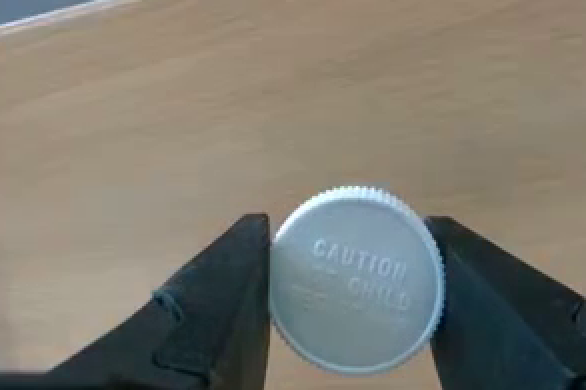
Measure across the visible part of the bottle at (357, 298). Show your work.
Physical size ≈ 2.7 cm
Opposite edges: (357, 187), (357, 373)
Apparent size = 373 - 187 = 186 px
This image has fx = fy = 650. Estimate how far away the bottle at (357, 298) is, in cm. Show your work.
Depth = focal length · physical size / apparent size = 650 · 2.7 / 186 = 9.4 cm
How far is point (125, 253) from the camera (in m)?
0.198
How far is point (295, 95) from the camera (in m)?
0.189
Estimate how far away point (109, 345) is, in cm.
6.4
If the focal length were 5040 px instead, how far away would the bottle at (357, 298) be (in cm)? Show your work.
Depth = focal length · physical size / apparent size = 5040 · 2.7 / 186 = 73.2 cm
